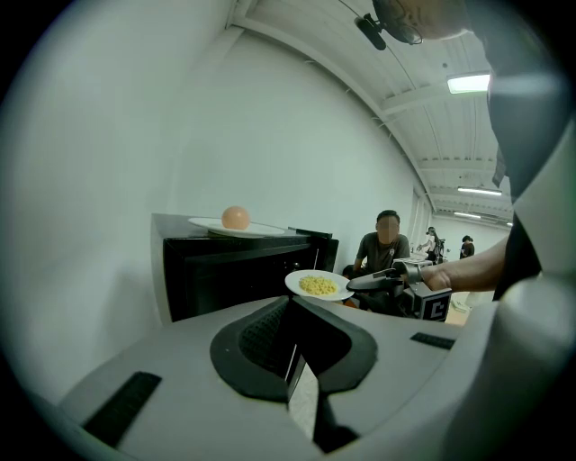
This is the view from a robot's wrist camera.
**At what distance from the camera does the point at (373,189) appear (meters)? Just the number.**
1.646

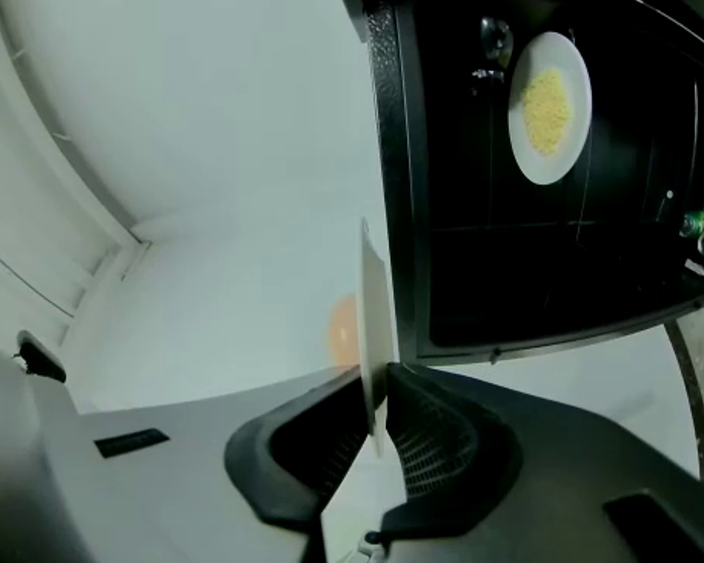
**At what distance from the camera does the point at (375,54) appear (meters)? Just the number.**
0.112

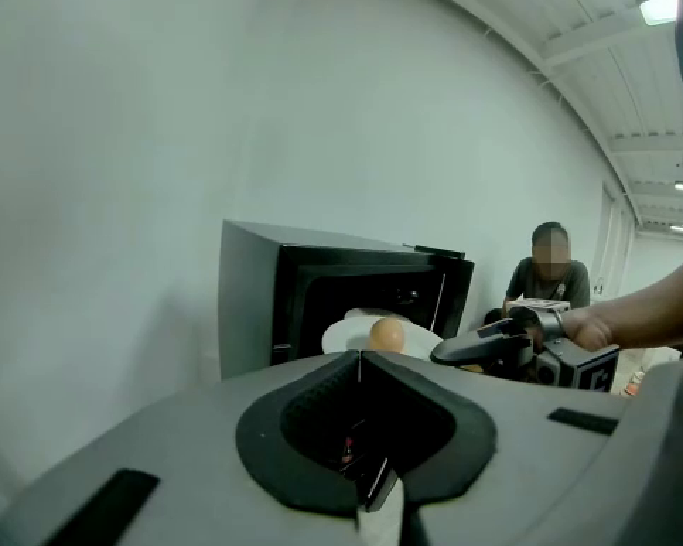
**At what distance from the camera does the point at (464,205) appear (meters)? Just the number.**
1.139

